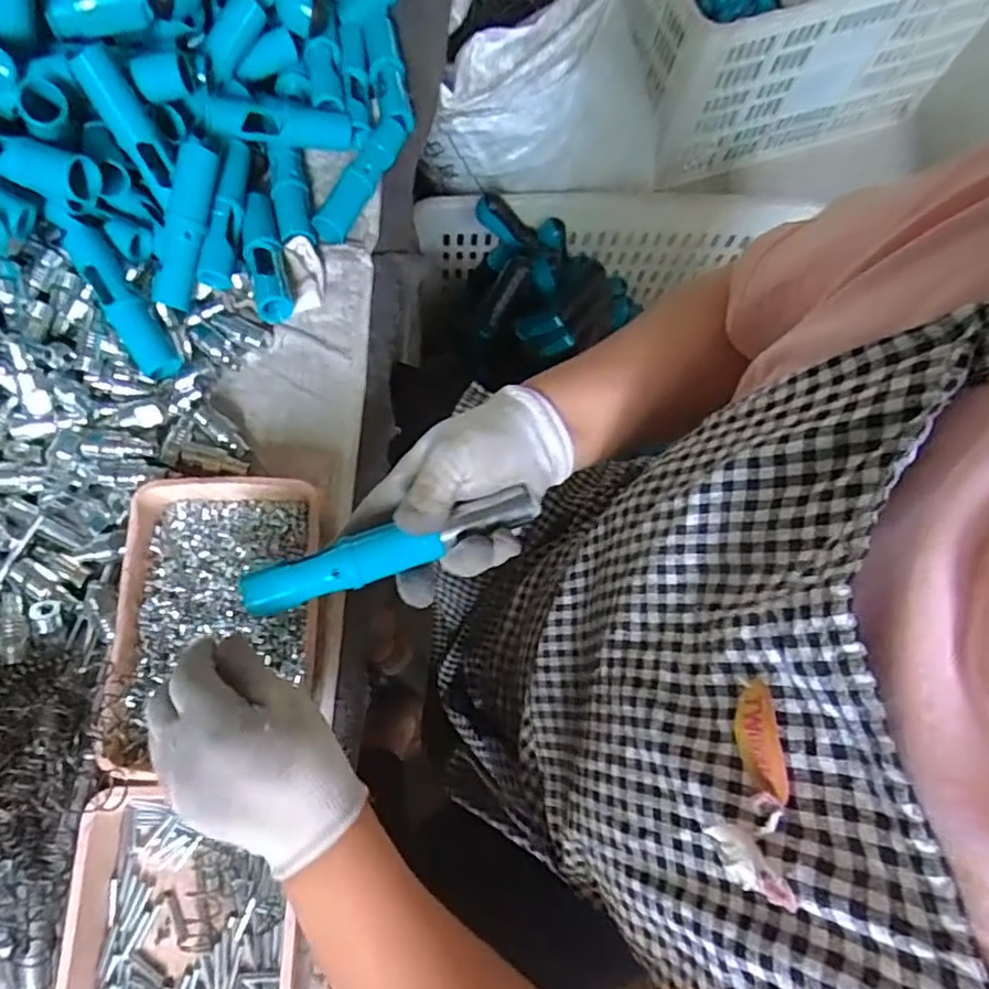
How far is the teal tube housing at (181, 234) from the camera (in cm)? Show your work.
Edges: (203, 140), (167, 308)
Physical span ≈ 13.5 cm
Span in the image = sqrt((203 - 167)^2 + (308 - 140)^2) = 172 px
Focal length ≈ 620 px
Depth = focal length * physical span / span in the image = 620 * 13.5 / 172 = 48.7 cm
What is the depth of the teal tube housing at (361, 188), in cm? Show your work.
Edges: (400, 116), (321, 242)
Physical span ≈ 13.1 cm
Span in the image = sqrt((400 - 321)^2 + (242 - 116)^2) = 149 px
Depth = focal length * physical span / span in the image = 620 * 13.1 / 149 = 54.5 cm
